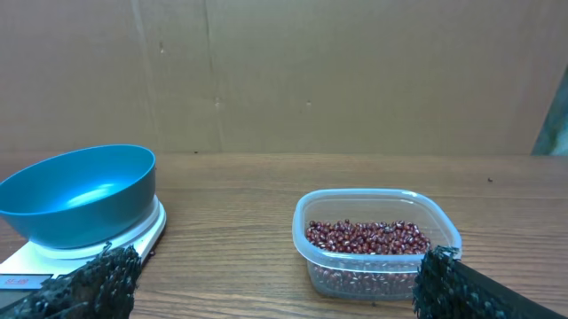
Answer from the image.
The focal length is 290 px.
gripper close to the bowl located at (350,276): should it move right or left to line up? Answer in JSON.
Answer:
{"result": "right"}
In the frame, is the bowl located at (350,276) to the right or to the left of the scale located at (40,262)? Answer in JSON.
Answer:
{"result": "right"}
